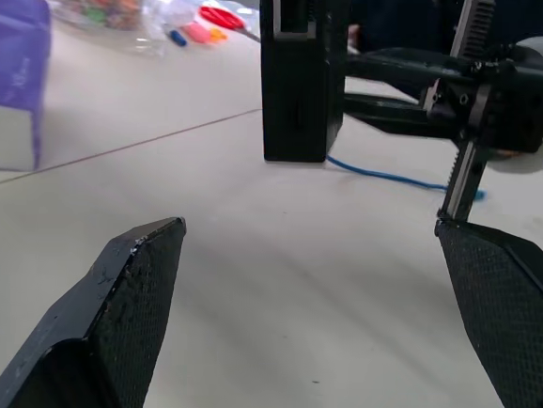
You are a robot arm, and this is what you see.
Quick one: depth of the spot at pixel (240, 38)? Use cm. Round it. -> ~60 centimeters
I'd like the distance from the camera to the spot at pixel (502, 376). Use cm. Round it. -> ~7 centimeters
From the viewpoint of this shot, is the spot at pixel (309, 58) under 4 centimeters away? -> no
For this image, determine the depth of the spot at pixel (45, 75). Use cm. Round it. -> ~23 centimeters
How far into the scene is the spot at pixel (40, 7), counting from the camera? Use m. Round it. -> ~0.24 meters
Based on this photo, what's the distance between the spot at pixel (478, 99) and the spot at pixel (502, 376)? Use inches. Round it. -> ~4 inches
